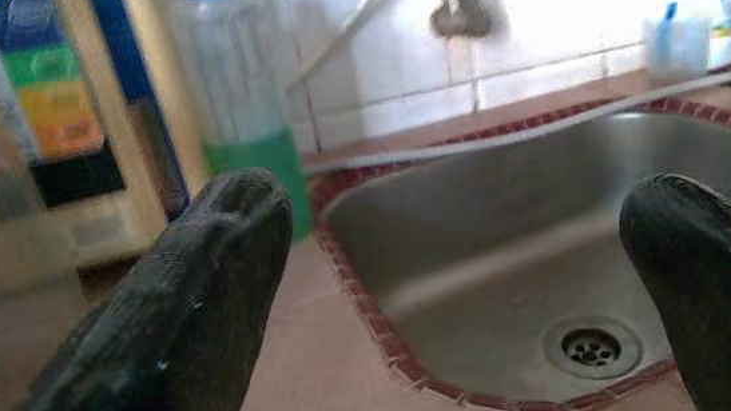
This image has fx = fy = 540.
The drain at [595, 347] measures 83 mm across.
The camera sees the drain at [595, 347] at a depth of 486 mm.
